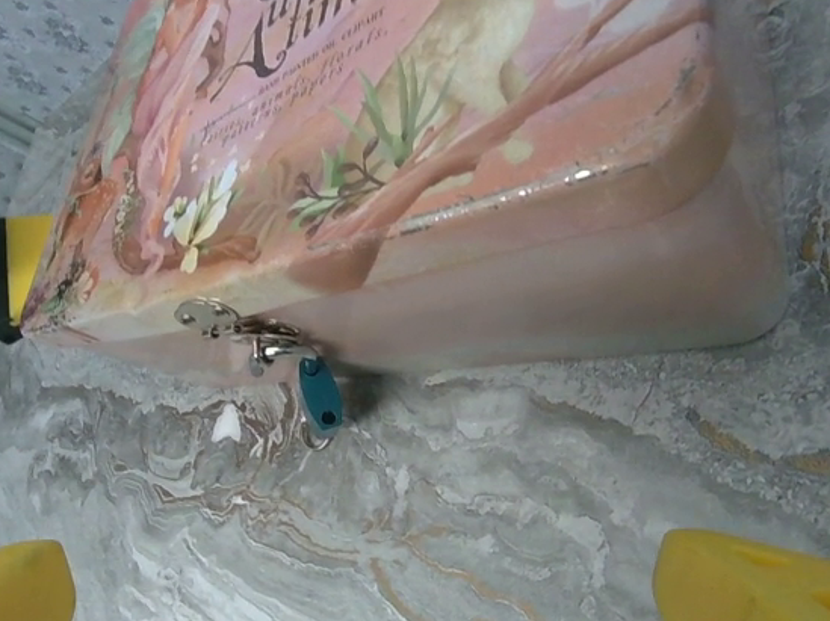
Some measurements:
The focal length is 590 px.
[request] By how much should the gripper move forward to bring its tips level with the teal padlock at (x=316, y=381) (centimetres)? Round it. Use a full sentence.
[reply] For the fingertips to be even with the teal padlock at (x=316, y=381), the arm must advance 10 cm.
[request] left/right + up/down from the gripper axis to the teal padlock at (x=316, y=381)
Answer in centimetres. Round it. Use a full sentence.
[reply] The sideways and vertical offset from the gripper's axis to the teal padlock at (x=316, y=381) is 1 cm left and 2 cm down.
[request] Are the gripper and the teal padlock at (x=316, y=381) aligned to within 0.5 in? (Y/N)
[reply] N
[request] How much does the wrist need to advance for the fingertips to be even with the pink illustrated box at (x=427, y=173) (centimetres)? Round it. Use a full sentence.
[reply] Ignoring sideways offset, the pink illustrated box at (x=427, y=173) is ahead of the fingertips along the gripper's axis by 4 cm.
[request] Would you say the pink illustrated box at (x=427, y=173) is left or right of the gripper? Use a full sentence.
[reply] The pink illustrated box at (x=427, y=173) lies to the gripper's right.
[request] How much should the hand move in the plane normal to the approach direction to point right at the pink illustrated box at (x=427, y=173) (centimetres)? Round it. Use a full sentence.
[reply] Aligning the claw with the pink illustrated box at (x=427, y=173) in the end effector's frame takes 1 cm right and 5 cm up.
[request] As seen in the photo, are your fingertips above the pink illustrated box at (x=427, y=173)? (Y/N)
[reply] N.
